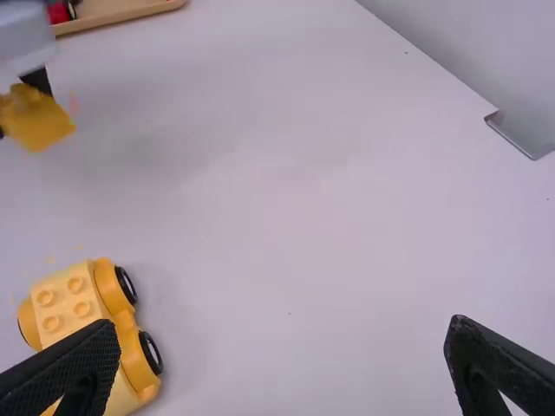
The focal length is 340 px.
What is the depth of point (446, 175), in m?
0.303
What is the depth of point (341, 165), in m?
0.303
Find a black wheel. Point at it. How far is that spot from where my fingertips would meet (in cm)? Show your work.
Where the fingertips would meet: at (281, 336), depth ~ 9.5 cm
Black wheel: at (149, 347), depth ~ 19.6 cm
Ahead = object depth - fingertip depth = 19.6 - 9.5 = 10.1 cm
Right of the fingertips ~ -7.6 cm
Down from the fingertips ~ 4.4 cm
Distance = sqrt(ahead**2 + right**2 + down**2) = sqrt(10.1**2 + (-7.6)**2 + 4.4**2) = 13.4 cm
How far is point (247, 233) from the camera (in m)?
0.261
